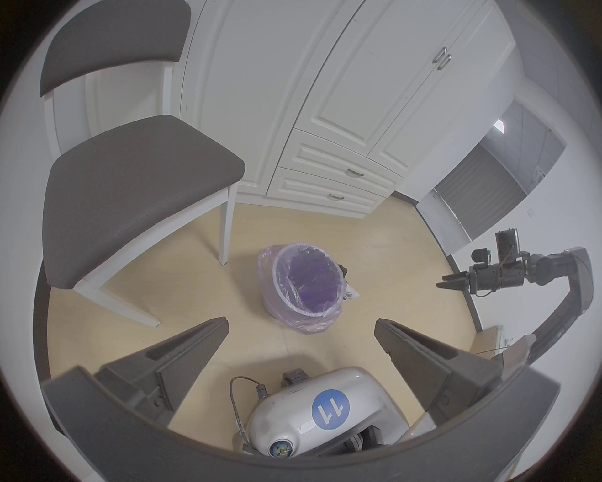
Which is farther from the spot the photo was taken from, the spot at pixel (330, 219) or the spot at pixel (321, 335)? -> The spot at pixel (330, 219).
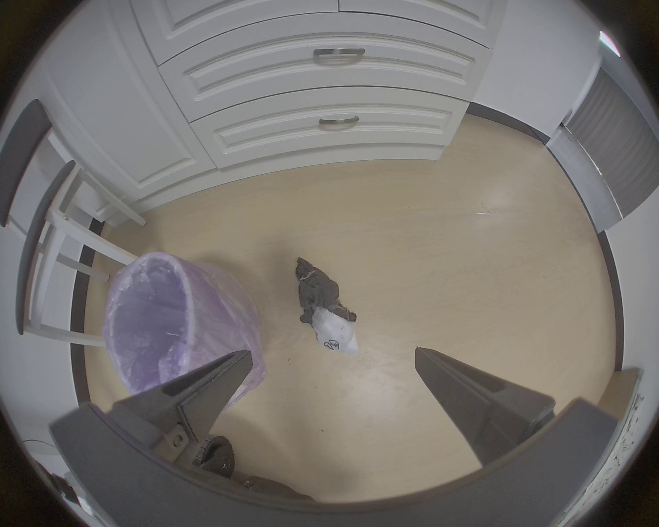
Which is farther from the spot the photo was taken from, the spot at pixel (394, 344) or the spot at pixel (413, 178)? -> The spot at pixel (413, 178).
